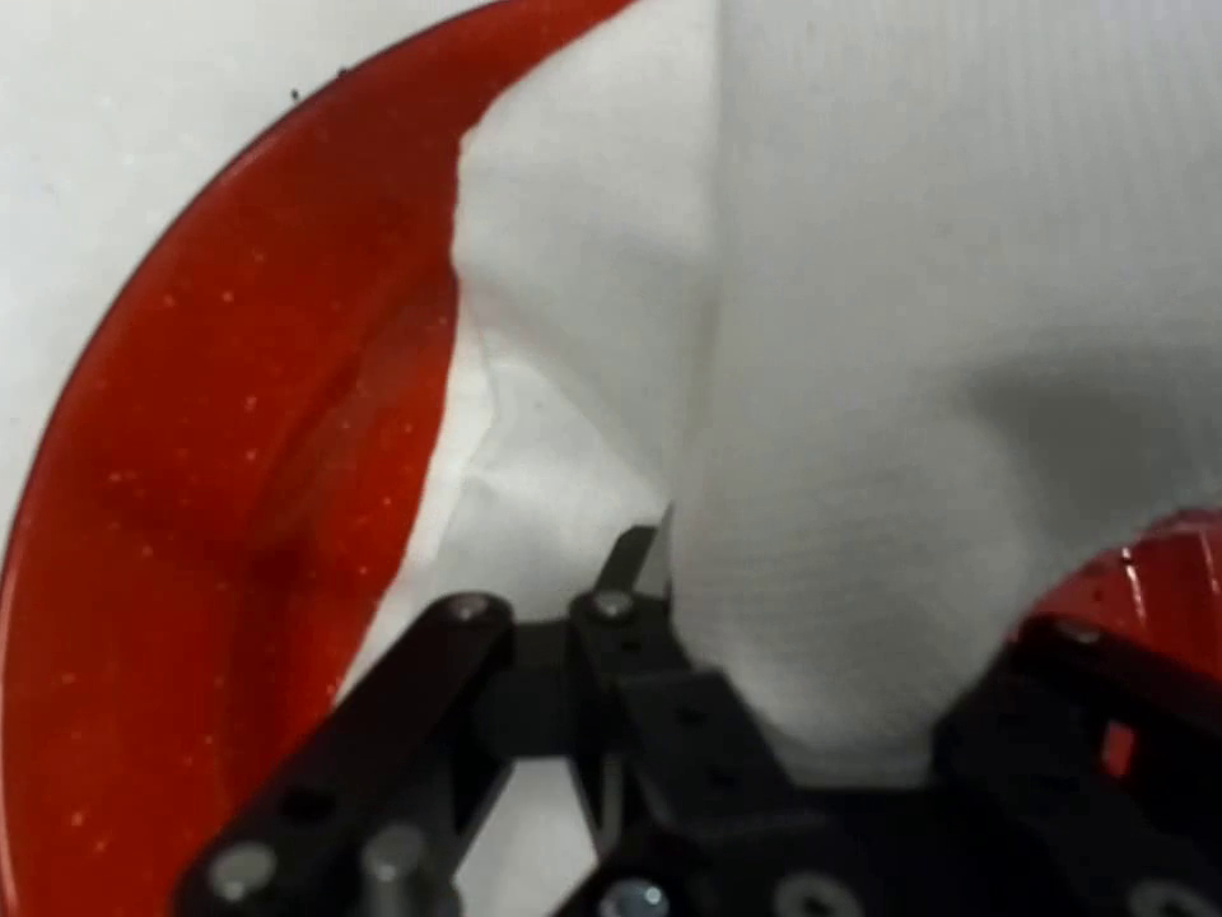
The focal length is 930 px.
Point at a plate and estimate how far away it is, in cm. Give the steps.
Position in the image: (167, 510)
Opposite edges: (79, 361), (418, 500)
Apparent size = √((418 − 79)² + (500 − 361)²) = 366 px
True size ≈ 6.3 cm
Distance from the camera = focal length × true size / apparent size = 930 × 6.3 / 366 = 16.0 cm
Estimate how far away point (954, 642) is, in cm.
10.4
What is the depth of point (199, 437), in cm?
16.4
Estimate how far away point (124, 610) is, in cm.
15.7
